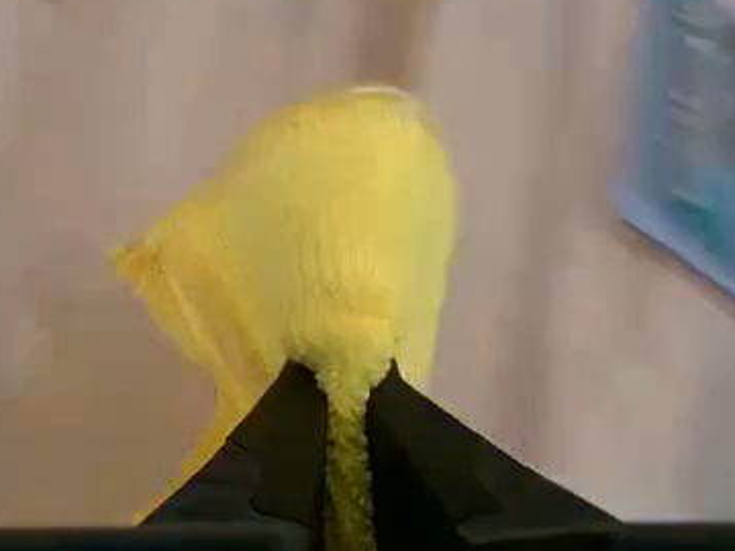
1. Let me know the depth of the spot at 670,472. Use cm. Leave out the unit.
33.1
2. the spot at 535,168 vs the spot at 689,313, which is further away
spot at 689,313
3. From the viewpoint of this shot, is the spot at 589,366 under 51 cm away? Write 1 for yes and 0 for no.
1
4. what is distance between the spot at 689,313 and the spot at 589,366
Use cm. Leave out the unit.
8.0
